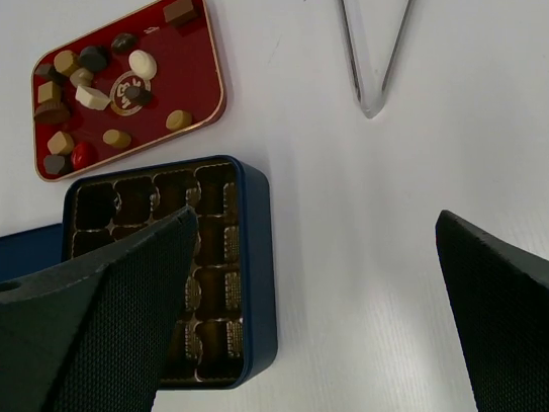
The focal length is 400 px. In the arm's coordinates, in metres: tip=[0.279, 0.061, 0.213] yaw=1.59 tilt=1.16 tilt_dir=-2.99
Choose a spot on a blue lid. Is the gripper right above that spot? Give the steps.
Blue lid: at (24, 252)
Going straight down, the gripper lands at: (388, 254)
Error right in the image ≈ -0.402 m
Error up in the image ≈ 0.007 m
Image right, in the arm's axes = (cos(yaw), sin(yaw)) = (cos(1.59), sin(1.59)) = (-0.019, 1.000)
Image up, in the arm's axes = (-sin(yaw), cos(yaw)) = (-1.000, -0.019)
Move = error right * image right + error up * image up = -0.402 * (-0.019, 1.000) + 0.007 * (-1.000, -0.019) = (0.001, -0.402) m
Target = tip + move = (0.279, 0.061) + (0.001, -0.402) = (0.280, -0.341) m
Distance to move = sqrt(0.001^2 + (-0.402)^2) = 0.402 m
Lined up (within 0.02 m)? 0.402 >= 0.02, so no
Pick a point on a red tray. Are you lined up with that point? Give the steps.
Red tray: at (186, 83)
Going straight down, the gripper lands at: (388, 254)
Error right in the image ≈ -0.209 m
Error up in the image ≈ 0.185 m
Image right, in the arm's axes = (cos(yaw), sin(yaw)) = (cos(1.59), sin(1.59)) = (-0.019, 1.000)
Image up, in the arm's axes = (-sin(yaw), cos(yaw)) = (-1.000, -0.019)
Move = error right * image right + error up * image up = -0.209 * (-0.019, 1.000) + 0.185 * (-1.000, -0.019) = (-0.181, -0.213) m
Target = tip + move = (0.279, 0.061) + (-0.181, -0.213) = (0.098, -0.152) m
Distance to move = sqrt((-0.181)^2 + (-0.213)^2) = 0.280 m
Lined up (within 0.02 m)? 0.280 >= 0.02, so no
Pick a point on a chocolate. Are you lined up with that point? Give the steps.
Chocolate: at (123, 43)
Going straight down, the gripper lands at: (388, 254)
Error right in the image ≈ -0.288 m
Error up in the image ≈ 0.240 m
Image right, in the arm's axes = (cos(yaw), sin(yaw)) = (cos(1.59), sin(1.59)) = (-0.019, 1.000)
Image up, in the arm's axes = (-sin(yaw), cos(yaw)) = (-1.000, -0.019)
Move = error right * image right + error up * image up = -0.288 * (-0.019, 1.000) + 0.240 * (-1.000, -0.019) = (-0.235, -0.293) m
Target = tip + move = (0.279, 0.061) + (-0.235, -0.293) = (0.044, -0.232) m
Distance to move = sqrt((-0.235)^2 + (-0.293)^2) = 0.376 m
Lined up (within 0.02 m)? 0.376 >= 0.02, so no
